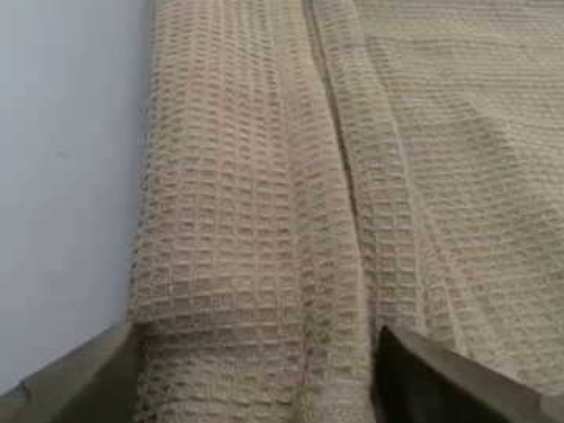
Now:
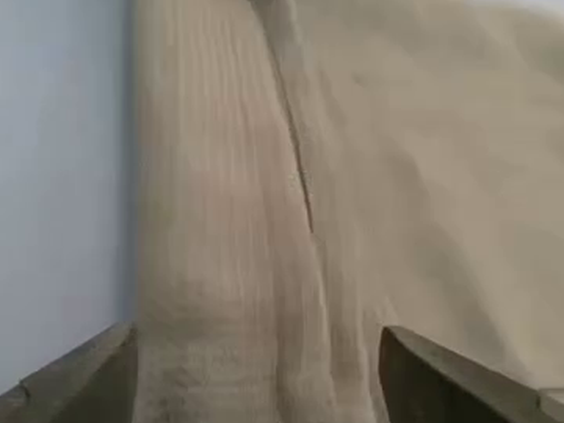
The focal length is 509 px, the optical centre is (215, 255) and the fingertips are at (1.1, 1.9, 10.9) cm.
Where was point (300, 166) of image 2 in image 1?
[340, 141]
